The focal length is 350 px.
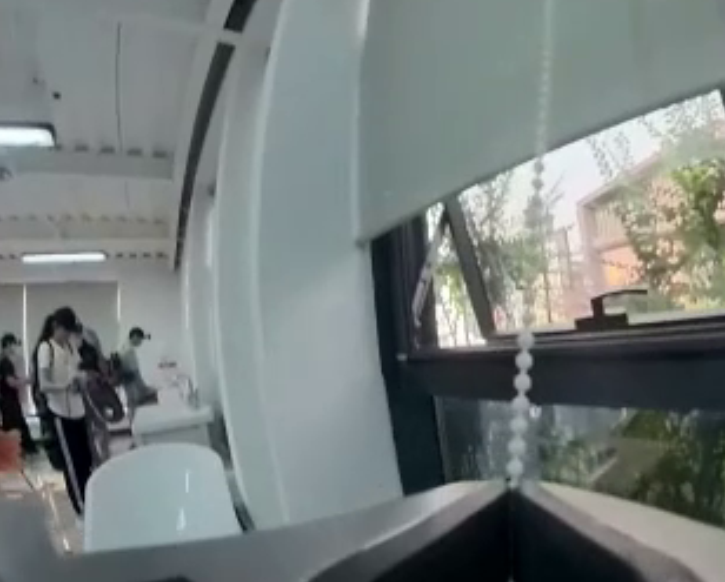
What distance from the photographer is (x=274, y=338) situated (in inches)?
27.51

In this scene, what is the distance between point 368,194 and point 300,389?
40.6 centimetres

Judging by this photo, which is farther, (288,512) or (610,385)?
(288,512)

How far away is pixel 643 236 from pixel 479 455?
25.00 inches

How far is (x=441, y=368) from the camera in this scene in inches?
26.10

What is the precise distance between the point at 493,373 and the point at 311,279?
1.300 ft

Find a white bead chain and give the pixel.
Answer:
(521, 385)

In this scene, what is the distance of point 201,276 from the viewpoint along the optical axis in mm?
3076

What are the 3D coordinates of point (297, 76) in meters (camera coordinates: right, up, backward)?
(-0.170, 0.464, -0.775)

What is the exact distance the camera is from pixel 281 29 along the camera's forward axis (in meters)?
0.778

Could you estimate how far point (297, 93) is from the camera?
0.771 m

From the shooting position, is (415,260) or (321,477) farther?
(415,260)

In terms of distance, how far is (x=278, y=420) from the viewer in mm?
678

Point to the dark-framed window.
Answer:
[655,293]

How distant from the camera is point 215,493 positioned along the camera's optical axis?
150.4 centimetres

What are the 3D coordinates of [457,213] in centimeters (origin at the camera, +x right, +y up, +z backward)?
(22.2, 19.3, -84.7)

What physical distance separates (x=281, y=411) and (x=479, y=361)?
37.7cm

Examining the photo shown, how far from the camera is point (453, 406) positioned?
0.799m

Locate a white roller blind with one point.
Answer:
[528, 31]

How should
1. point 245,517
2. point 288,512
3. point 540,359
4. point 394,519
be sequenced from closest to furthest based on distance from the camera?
point 394,519
point 540,359
point 288,512
point 245,517
